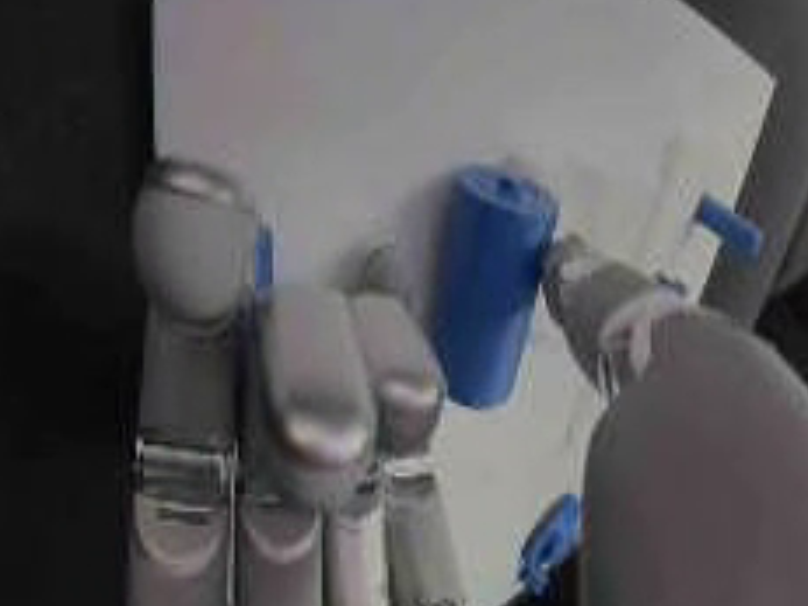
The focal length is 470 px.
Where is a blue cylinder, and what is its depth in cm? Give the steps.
Position in the image: (498, 229)
Edges: (440, 277), (532, 300)
Apparent size = √((532 − 440)² + (300 − 277)²) = 95 px
Real size ≈ 3.0 cm
Depth = focal length × real size / apparent size = 470 × 3.0 / 95 = 14.8 cm
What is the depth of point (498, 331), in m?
0.15
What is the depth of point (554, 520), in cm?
34.6
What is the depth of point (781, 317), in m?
2.27
